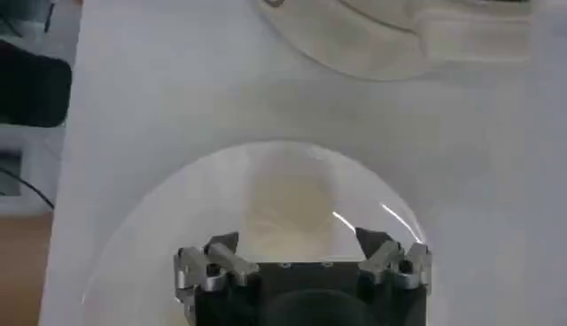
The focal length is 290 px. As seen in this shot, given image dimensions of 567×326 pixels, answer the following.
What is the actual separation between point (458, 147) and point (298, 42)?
0.206 m

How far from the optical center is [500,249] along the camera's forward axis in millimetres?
316

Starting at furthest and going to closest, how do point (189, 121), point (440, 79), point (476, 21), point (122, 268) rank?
1. point (440, 79)
2. point (189, 121)
3. point (122, 268)
4. point (476, 21)

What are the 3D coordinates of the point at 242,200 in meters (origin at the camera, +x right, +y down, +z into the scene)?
(-0.039, 0.028, 0.258)

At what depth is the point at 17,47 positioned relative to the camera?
2.286ft

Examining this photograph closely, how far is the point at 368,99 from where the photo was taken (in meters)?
0.305

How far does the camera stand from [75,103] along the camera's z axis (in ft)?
0.825

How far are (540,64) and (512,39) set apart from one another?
248 mm

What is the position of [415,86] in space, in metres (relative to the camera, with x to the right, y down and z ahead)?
(0.140, -0.090, 0.318)

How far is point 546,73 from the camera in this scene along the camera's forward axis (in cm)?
35.4

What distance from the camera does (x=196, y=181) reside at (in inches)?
9.61

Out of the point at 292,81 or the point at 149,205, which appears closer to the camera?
the point at 149,205

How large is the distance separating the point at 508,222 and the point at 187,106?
1.183 feet

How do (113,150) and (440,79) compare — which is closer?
(113,150)

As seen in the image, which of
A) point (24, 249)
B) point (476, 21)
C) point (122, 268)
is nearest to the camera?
point (476, 21)

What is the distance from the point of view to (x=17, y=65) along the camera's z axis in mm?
671

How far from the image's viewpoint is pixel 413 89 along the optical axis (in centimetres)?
31.7

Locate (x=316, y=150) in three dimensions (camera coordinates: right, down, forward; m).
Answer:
(0.026, -0.016, 0.259)

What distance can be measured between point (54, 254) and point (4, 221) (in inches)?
38.84

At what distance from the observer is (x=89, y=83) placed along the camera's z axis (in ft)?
0.837

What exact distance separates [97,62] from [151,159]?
0.098 m

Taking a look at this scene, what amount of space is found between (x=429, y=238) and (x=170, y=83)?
29.7cm

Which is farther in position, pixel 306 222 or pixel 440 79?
pixel 440 79
